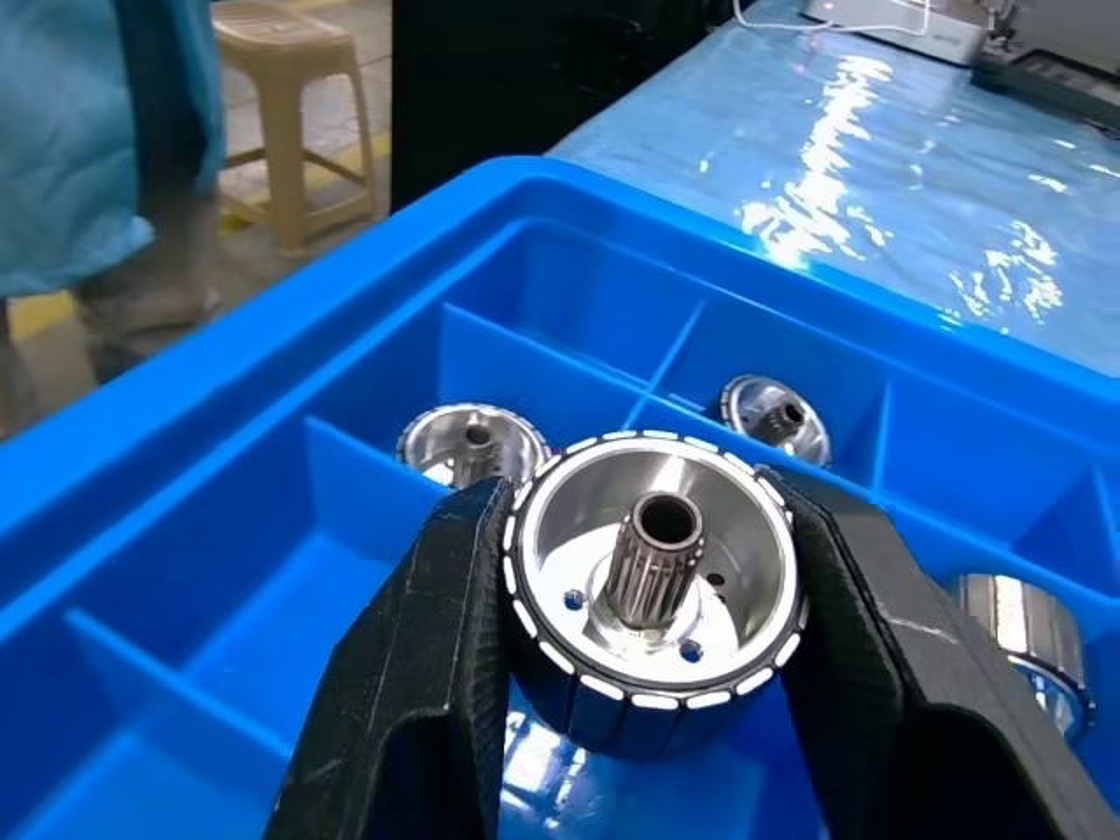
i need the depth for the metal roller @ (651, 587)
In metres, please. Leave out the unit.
0.074
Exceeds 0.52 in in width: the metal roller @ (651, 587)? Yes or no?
Yes
